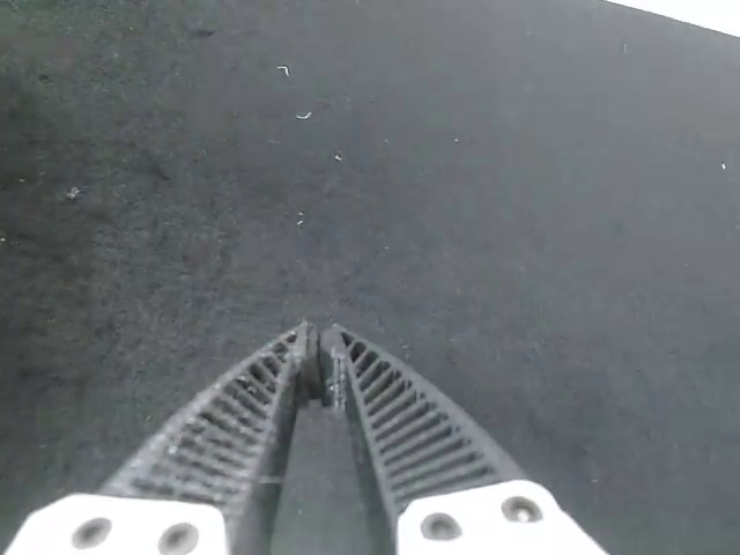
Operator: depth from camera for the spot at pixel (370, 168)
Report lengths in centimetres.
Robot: Roughly 25.2 cm.
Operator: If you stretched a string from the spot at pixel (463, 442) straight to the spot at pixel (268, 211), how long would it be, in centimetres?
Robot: Roughly 15.7 cm.
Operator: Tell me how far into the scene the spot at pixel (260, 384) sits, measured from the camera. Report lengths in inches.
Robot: Roughly 4.4 in.
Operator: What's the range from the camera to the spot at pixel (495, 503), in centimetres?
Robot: Roughly 7.8 cm.
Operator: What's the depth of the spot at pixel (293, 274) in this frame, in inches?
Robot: Roughly 8.4 in.
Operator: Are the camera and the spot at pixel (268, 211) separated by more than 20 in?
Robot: Nope.
